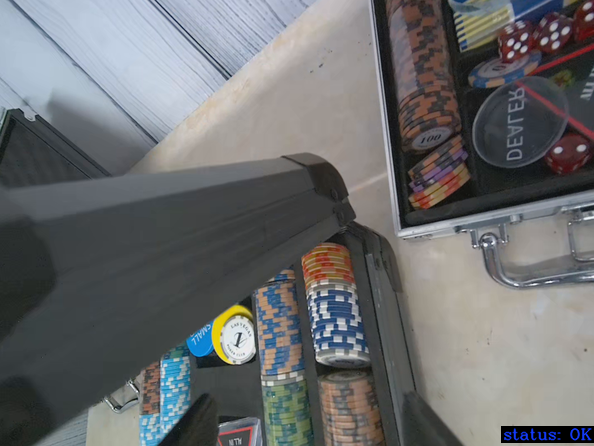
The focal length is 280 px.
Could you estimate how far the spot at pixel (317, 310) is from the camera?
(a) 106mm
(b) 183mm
(b)

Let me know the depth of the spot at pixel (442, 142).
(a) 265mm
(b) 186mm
(b)

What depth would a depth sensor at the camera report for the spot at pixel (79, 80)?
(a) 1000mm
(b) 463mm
(b)

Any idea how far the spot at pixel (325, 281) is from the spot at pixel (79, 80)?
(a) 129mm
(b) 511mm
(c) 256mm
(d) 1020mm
(b)

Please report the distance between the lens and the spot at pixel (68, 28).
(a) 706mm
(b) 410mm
(b)

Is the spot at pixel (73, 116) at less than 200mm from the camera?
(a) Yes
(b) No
(b)

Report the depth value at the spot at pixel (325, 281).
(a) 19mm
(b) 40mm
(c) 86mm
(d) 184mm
(d)

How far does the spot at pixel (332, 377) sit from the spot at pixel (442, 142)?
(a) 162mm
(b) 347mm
(a)

